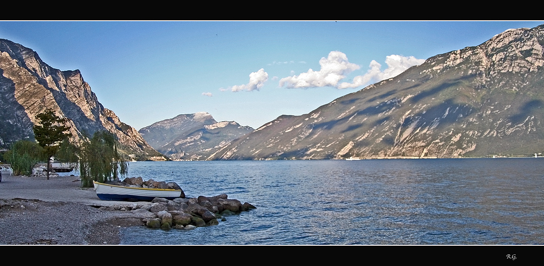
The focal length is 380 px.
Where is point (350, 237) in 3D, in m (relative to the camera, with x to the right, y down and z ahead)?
(5.58, 7.42, 27.20)

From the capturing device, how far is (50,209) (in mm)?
27047

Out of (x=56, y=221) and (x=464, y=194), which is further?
(x=464, y=194)

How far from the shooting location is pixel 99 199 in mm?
38594

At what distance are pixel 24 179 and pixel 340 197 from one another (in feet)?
154

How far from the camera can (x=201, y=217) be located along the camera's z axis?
107 feet

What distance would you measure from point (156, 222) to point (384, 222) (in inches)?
737

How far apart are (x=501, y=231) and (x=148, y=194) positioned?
106 ft

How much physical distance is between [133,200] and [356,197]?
28735 millimetres

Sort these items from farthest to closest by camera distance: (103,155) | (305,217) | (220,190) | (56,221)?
(220,190), (103,155), (305,217), (56,221)

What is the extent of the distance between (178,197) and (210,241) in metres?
18.8

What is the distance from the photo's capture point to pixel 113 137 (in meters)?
54.1

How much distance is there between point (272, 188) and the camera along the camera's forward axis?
6875cm

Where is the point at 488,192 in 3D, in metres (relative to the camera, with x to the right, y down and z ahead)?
(29.41, 8.13, 51.78)

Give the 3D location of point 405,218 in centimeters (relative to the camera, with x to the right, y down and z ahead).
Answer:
(1203, 773, 3450)

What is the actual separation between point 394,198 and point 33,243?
136 ft

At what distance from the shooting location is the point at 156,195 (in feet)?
135

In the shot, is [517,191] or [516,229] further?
[517,191]

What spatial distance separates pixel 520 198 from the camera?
45.5 metres

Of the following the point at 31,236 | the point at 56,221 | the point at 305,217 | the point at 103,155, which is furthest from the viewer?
the point at 103,155

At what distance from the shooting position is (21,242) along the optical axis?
17.9 m

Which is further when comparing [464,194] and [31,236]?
[464,194]

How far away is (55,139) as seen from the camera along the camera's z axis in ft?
192
